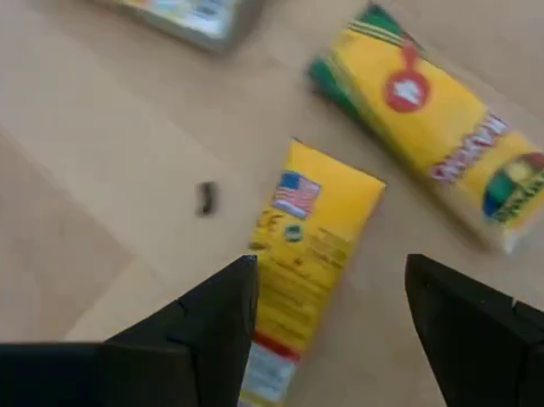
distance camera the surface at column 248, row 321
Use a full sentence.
The surface at column 248, row 321 has a depth from the camera of 3.6 inches.

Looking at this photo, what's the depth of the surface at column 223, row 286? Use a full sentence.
The distance from the camera to the surface at column 223, row 286 comes out to 3.2 inches.

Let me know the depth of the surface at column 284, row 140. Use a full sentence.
The surface at column 284, row 140 has a depth from the camera of 5.5 inches.

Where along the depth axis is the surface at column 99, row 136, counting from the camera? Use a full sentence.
From the viewpoint of this photo, the surface at column 99, row 136 is 5.7 inches away.

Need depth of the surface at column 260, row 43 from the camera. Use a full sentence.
By my estimate, the surface at column 260, row 43 is 5.9 inches from the camera.

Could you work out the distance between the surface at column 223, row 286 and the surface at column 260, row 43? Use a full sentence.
distance from the surface at column 223, row 286 to the surface at column 260, row 43 is roughly 4.3 inches

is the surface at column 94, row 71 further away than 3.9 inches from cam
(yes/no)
yes

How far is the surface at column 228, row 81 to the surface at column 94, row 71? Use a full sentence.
The straight-line distance between the surface at column 228, row 81 and the surface at column 94, row 71 is 2.2 inches.

